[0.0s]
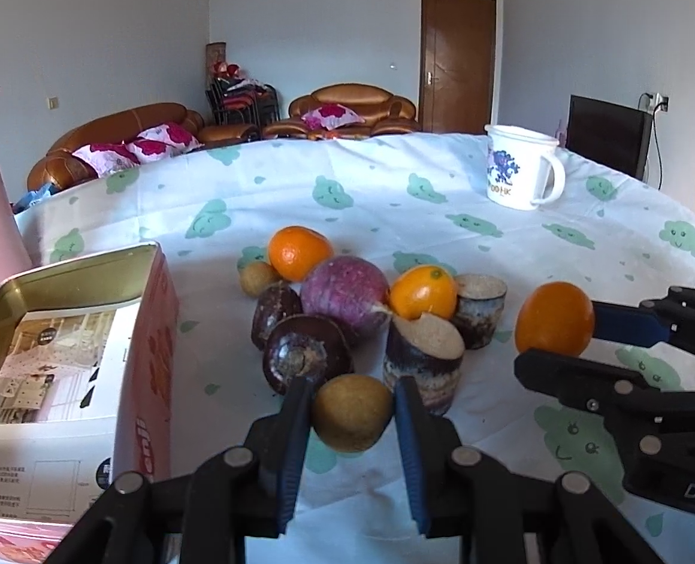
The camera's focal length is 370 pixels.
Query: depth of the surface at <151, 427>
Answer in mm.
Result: I'd estimate 131mm.
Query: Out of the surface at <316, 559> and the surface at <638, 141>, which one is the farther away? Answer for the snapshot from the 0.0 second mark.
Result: I think the surface at <638, 141>.
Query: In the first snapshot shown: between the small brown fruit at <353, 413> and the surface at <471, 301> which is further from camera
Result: The surface at <471, 301> is deeper.
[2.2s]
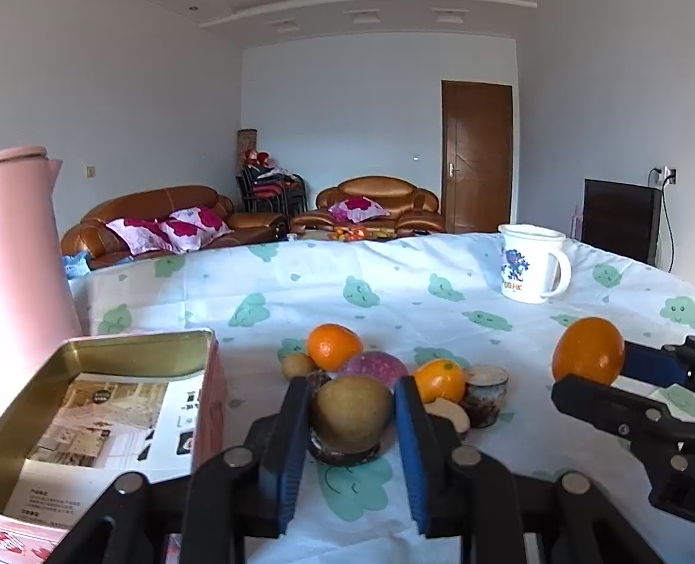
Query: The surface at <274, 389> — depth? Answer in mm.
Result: The camera is 280mm from the surface at <274, 389>.
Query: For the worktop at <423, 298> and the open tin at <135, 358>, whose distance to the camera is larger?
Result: The worktop sits farther back.
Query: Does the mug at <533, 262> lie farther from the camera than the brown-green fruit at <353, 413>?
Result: Yes
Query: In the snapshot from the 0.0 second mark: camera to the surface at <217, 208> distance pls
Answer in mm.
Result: 382mm, roughly.
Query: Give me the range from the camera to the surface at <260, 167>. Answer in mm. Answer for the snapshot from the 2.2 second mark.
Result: Maybe 4169mm.
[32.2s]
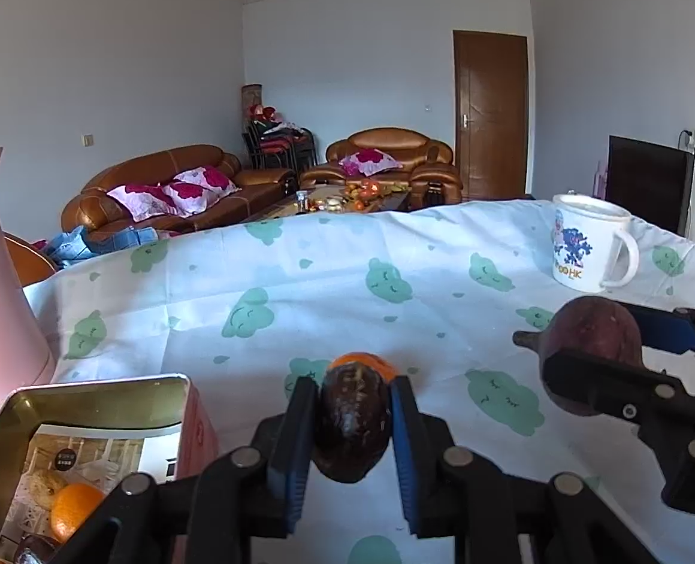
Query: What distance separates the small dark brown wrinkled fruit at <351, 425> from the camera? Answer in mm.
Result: The small dark brown wrinkled fruit at <351, 425> sits about 99mm away.
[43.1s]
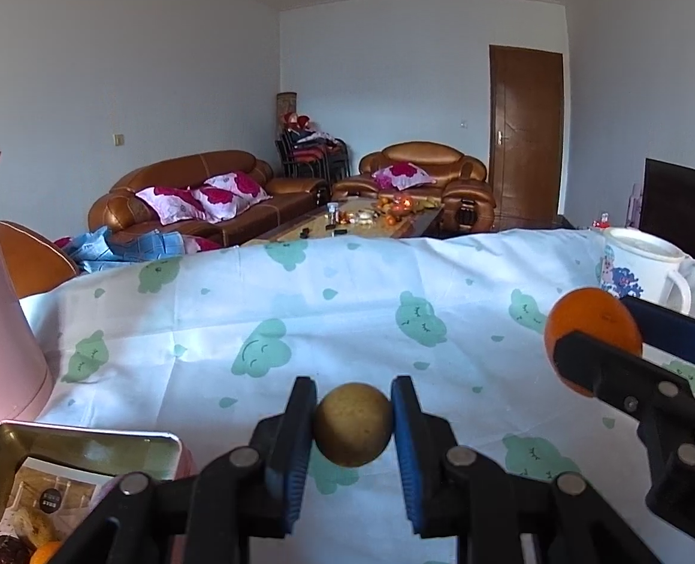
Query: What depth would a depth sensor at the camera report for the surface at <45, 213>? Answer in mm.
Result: It's roughly 1765mm from the lens.
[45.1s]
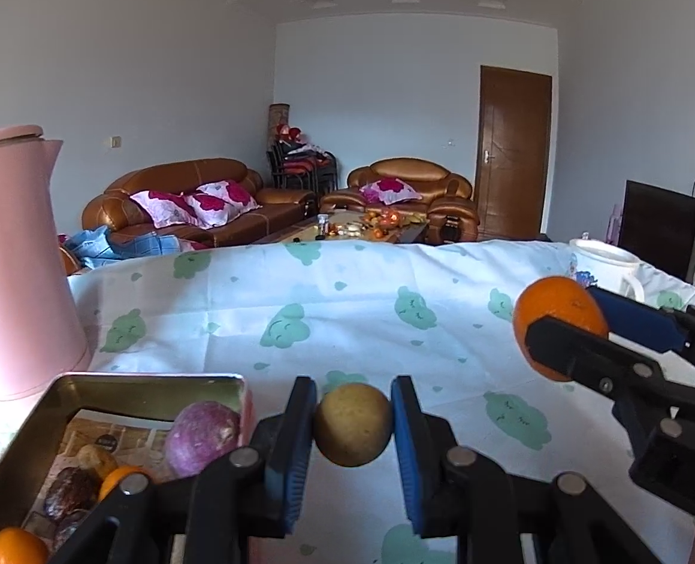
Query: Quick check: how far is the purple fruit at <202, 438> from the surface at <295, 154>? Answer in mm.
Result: About 4192mm apart.
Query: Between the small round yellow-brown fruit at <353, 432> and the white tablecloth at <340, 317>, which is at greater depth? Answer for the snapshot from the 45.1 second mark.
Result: The white tablecloth is farther.
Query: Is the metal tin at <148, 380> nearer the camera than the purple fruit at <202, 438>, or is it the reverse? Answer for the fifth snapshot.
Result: That's the purple fruit.
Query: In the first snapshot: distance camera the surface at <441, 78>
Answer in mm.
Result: It's 3693mm away.
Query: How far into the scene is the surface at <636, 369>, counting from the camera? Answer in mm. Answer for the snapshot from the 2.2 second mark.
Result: Depth: 138mm.
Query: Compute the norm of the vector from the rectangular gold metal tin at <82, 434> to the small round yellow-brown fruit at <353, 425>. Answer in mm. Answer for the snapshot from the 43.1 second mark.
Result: Around 161mm.
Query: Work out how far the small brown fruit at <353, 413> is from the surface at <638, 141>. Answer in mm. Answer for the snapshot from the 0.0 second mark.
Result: Close to 1629mm.
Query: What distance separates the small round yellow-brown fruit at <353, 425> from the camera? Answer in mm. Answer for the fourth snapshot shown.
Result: Depth: 98mm.
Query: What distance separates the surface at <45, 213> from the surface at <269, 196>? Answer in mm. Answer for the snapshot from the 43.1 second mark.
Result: That's roughly 1937mm.
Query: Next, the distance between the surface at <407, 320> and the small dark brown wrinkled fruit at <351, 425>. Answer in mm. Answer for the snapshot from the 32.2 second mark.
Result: Around 230mm, point to point.
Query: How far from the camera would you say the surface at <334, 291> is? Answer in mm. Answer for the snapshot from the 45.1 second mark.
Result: Somewhere near 409mm.
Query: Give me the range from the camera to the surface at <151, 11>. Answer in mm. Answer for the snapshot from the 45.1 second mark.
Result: 2162mm, roughly.
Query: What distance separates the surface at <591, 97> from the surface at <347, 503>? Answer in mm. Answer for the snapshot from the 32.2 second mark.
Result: Close to 3326mm.
